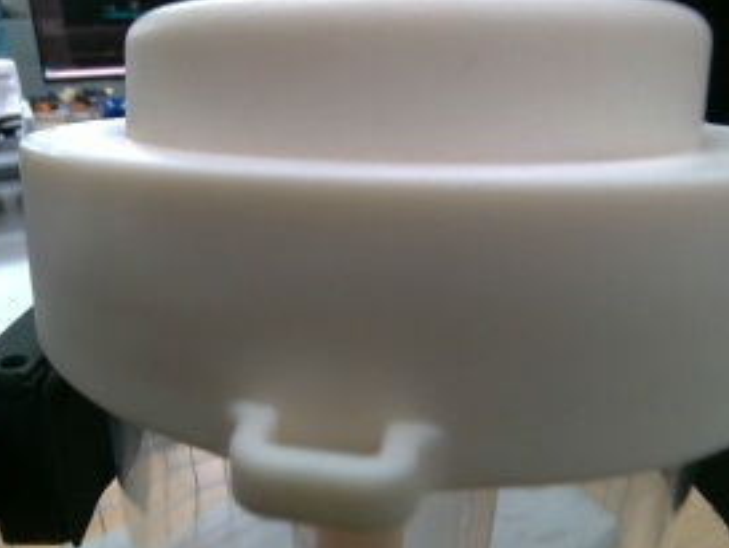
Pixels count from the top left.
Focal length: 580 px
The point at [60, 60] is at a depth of 1.7 m.
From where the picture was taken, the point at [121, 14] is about 1.7 m away.
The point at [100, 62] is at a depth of 1.7 m.
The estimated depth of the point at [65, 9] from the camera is 1.6 m.
